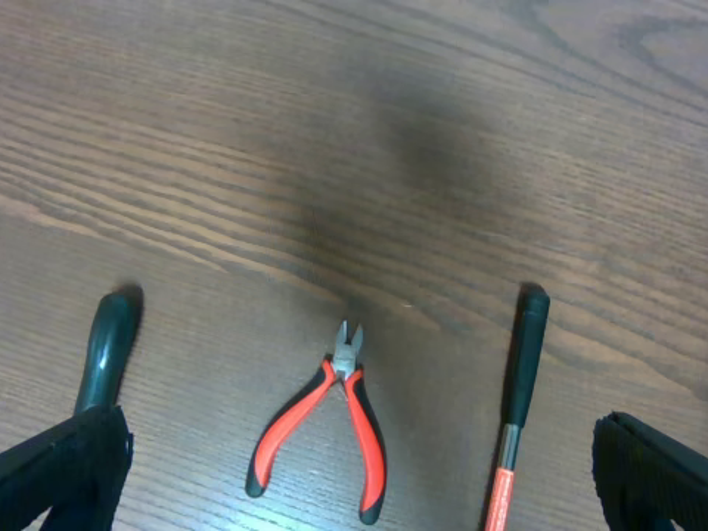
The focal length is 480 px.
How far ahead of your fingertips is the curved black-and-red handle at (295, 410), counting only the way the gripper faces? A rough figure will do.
~13 cm
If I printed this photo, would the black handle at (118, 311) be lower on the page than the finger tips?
No
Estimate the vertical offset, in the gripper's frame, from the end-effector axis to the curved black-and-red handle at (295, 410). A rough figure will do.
12 cm down
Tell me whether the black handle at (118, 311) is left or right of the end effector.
Left
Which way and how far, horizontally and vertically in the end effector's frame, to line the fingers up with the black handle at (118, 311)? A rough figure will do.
14 cm left; 7 cm down
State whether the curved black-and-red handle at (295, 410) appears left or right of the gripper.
Left
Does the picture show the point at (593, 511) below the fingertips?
Yes
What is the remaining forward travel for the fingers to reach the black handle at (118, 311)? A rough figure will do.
~16 cm
